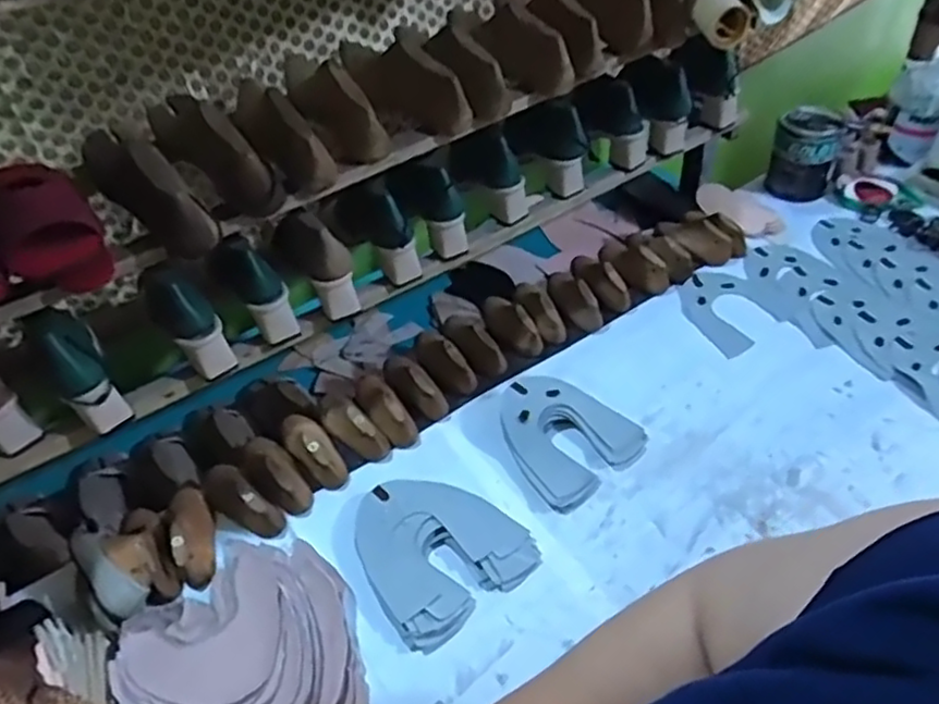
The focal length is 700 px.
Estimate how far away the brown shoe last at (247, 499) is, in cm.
87.4
